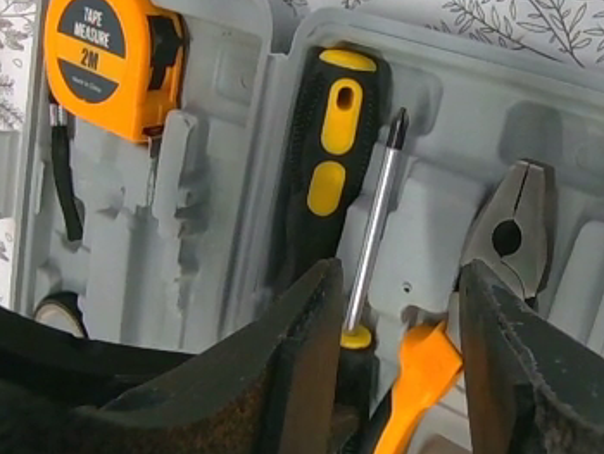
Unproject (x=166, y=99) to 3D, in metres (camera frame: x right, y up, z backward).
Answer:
(-0.050, 0.048, -0.263)

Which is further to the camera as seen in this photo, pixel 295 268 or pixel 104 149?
pixel 104 149

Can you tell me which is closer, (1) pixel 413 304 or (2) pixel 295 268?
(1) pixel 413 304

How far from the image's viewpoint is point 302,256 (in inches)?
8.75

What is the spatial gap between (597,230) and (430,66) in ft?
0.234

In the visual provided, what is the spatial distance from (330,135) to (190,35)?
91 millimetres

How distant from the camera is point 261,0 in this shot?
225 mm

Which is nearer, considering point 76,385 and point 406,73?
point 76,385

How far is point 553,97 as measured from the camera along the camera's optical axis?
0.185 metres

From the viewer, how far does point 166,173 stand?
0.260 meters

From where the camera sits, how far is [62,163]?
0.300 metres

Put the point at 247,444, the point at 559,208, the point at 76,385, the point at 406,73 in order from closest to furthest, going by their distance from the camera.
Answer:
the point at 247,444 < the point at 76,385 < the point at 559,208 < the point at 406,73

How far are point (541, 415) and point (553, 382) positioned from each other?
13 millimetres

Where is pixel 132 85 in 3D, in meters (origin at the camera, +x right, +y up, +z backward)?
(-0.061, 0.052, -0.254)

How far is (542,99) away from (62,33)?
0.604 ft

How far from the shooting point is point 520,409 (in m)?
0.071

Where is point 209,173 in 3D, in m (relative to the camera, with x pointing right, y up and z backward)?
(-0.034, 0.020, -0.261)

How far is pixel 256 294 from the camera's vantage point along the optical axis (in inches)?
9.42

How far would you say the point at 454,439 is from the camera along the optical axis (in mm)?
211

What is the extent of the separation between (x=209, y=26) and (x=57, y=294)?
0.144 m

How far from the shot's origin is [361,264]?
0.695ft

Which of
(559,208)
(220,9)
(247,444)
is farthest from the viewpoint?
(220,9)

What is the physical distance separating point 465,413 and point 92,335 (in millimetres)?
167
